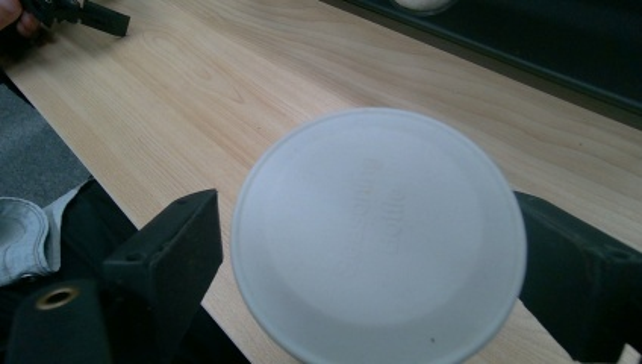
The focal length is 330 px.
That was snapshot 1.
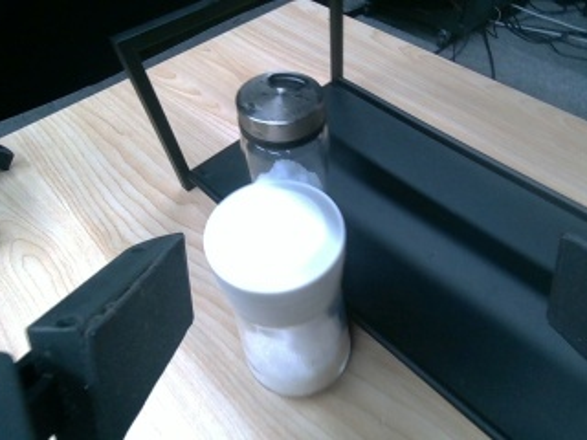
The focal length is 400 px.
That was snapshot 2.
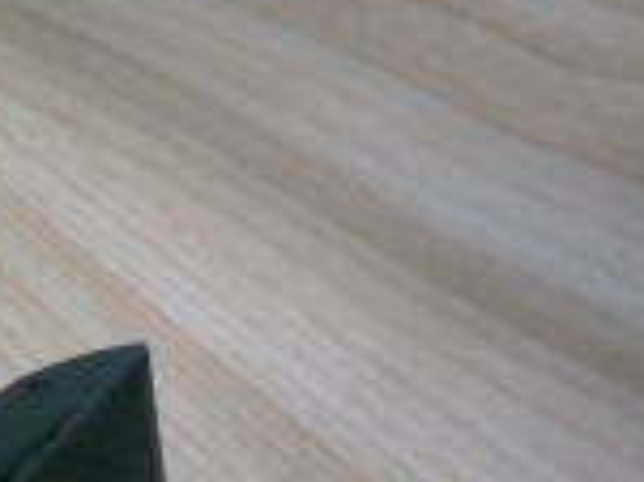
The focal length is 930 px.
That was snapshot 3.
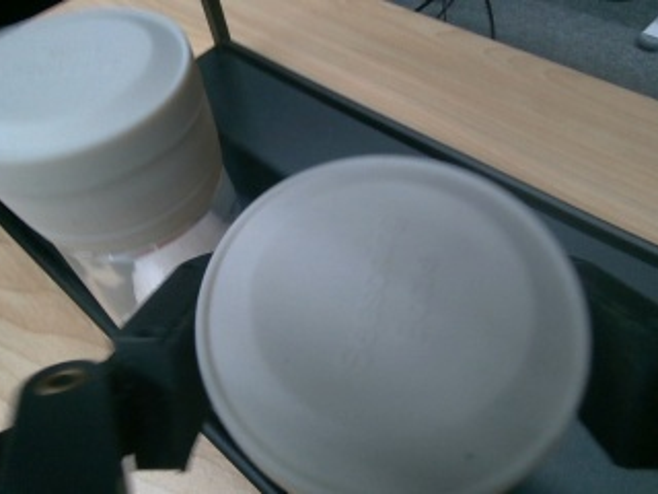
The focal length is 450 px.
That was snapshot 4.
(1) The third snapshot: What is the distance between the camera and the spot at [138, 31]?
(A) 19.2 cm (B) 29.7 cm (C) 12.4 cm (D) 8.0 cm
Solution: (A)
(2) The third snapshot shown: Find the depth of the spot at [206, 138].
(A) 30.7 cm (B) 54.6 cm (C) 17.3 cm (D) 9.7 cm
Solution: (C)
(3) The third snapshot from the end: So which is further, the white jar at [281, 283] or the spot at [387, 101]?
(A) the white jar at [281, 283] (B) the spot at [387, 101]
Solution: (B)
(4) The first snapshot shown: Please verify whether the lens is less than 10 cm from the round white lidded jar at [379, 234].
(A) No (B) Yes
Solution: (B)
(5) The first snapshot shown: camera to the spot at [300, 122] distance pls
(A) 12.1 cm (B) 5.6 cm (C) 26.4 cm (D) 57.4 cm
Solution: (C)
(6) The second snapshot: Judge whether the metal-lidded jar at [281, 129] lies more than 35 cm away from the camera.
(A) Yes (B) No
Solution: (B)
